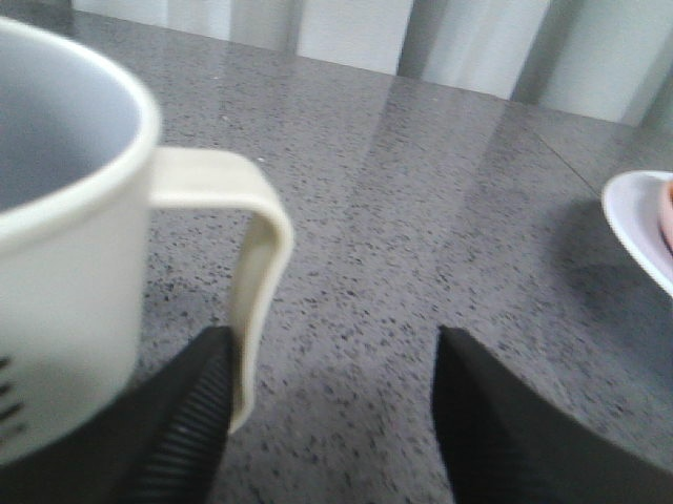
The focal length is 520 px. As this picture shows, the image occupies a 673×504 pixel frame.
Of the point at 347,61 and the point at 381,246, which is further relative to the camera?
the point at 347,61

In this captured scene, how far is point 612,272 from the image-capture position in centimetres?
27.4

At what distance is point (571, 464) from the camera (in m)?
0.060

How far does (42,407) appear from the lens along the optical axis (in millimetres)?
86

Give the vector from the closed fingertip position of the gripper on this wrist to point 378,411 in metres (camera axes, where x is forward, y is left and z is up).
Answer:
(0.048, -0.011, -0.022)

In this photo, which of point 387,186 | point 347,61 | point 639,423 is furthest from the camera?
point 347,61

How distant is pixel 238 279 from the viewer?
0.118 metres

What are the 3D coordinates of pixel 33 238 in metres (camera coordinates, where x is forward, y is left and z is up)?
(0.062, 0.036, 0.000)

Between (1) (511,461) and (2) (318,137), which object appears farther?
(2) (318,137)

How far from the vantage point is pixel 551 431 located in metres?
0.069

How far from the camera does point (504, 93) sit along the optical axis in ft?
1.683

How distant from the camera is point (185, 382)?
0.085 meters

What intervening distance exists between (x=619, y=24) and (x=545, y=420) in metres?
0.531

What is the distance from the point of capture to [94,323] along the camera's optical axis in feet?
0.287

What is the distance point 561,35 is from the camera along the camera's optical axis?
0.510m

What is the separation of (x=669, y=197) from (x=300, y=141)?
19.8cm

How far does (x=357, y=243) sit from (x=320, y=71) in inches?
9.56

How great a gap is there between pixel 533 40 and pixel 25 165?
1.580ft

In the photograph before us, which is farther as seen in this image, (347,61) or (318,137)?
(347,61)

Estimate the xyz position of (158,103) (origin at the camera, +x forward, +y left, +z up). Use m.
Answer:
(0.312, 0.105, 0.082)

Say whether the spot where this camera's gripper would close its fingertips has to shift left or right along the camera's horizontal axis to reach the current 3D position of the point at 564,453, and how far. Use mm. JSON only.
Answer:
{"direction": "right", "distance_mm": 25}

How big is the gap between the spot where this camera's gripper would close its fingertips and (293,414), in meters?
0.047

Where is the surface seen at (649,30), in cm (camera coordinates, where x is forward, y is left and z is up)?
(48.8, -29.6, 19.6)

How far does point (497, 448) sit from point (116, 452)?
5.1 cm

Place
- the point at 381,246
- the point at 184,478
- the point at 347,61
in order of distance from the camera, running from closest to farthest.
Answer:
1. the point at 184,478
2. the point at 381,246
3. the point at 347,61

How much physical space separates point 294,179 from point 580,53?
385 millimetres

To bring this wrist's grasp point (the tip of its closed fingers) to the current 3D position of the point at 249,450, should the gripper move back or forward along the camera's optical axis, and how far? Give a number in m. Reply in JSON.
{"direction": "back", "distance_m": 0.028}
